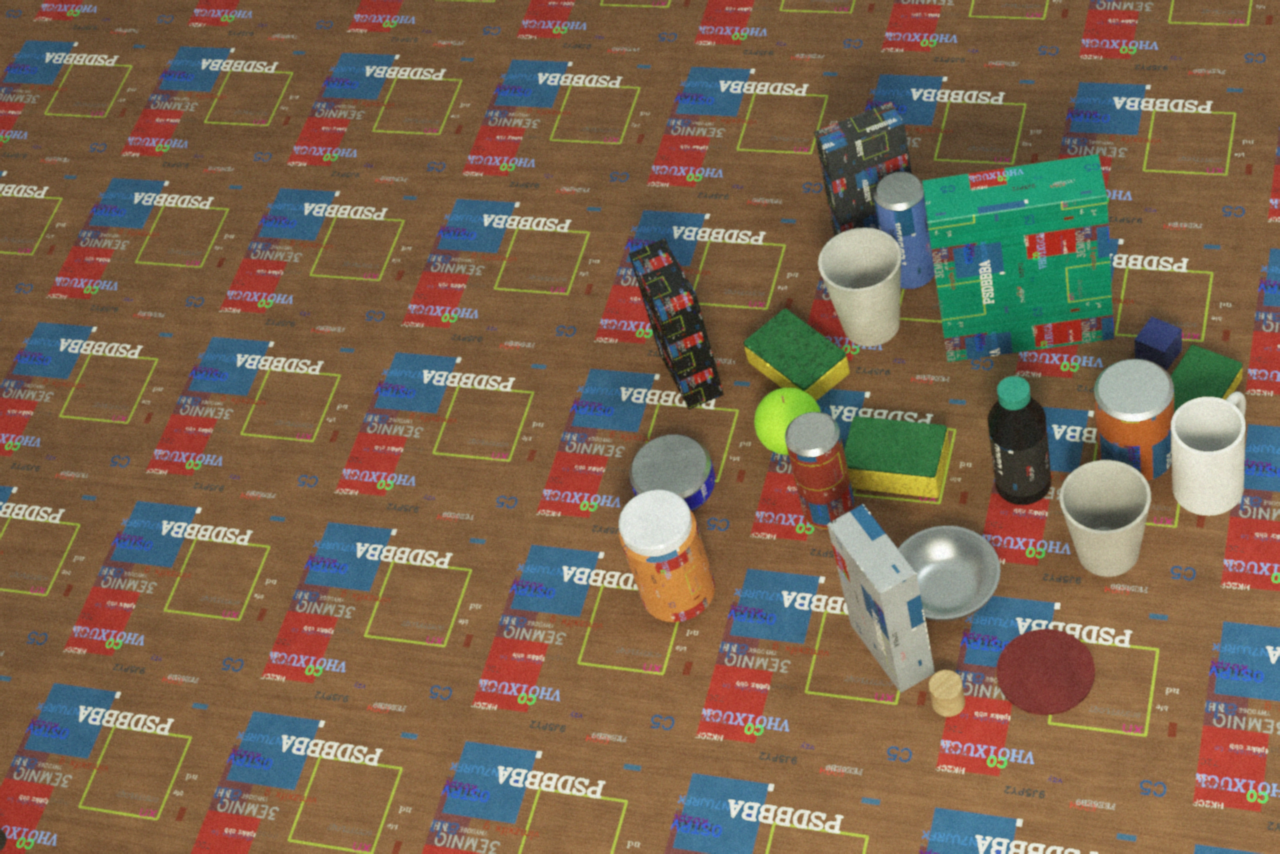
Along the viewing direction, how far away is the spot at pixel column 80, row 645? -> 2.32 m.
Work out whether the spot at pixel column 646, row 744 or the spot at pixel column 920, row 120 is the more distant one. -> The spot at pixel column 920, row 120.
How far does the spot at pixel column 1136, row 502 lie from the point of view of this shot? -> 2.10 m.
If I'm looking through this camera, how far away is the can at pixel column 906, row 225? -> 2.30 m.
